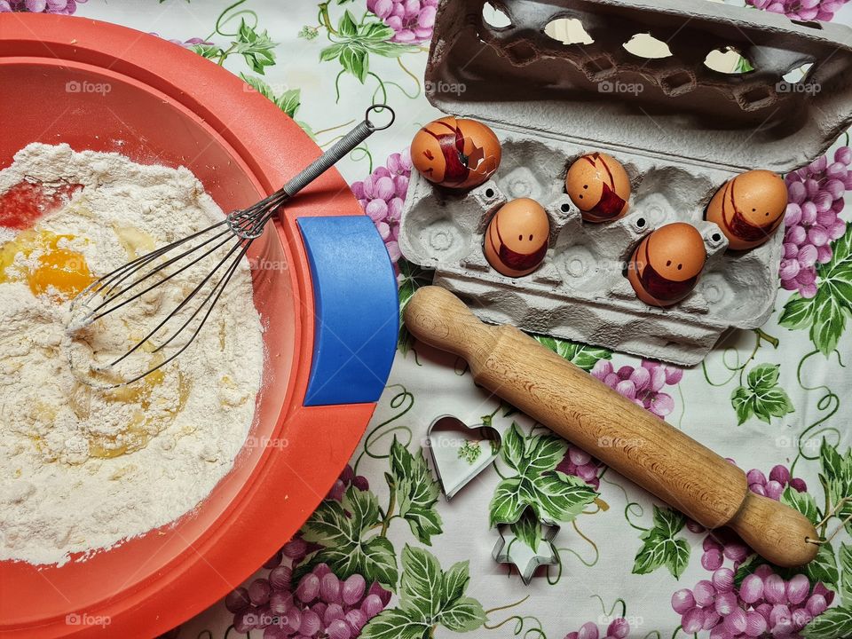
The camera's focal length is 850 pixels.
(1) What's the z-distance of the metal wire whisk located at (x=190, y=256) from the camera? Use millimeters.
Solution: 524
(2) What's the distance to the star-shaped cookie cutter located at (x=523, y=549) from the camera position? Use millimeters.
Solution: 566
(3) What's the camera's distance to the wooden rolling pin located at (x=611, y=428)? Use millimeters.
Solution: 537
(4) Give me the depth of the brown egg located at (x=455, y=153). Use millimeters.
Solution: 534
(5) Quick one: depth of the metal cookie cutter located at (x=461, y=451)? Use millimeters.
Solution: 575
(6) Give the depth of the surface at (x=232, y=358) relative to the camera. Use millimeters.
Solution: 517
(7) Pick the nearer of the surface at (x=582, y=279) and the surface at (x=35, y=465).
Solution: surface at (x=35, y=465)
